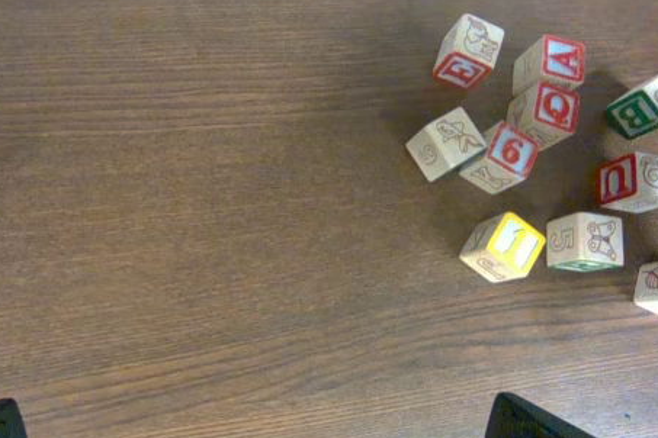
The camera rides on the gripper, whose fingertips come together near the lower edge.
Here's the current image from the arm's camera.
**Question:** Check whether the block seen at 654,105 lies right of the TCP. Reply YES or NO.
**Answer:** YES

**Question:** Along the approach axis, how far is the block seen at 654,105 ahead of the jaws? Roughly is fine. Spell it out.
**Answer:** ten inches

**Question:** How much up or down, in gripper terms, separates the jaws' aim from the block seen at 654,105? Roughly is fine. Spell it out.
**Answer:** one inch up

